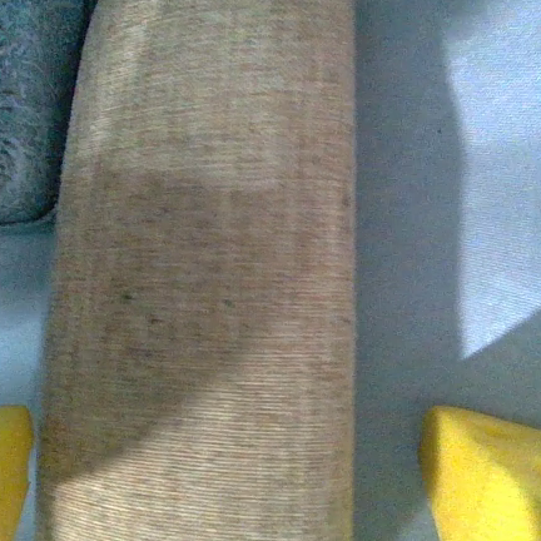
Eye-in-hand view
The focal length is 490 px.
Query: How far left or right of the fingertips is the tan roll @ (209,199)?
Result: Should be 0.3 cm left.
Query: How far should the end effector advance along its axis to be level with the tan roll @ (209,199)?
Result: Roughly 0.7 cm.
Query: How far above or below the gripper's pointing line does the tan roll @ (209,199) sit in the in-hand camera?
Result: The tan roll @ (209,199) is 4.4 cm up.
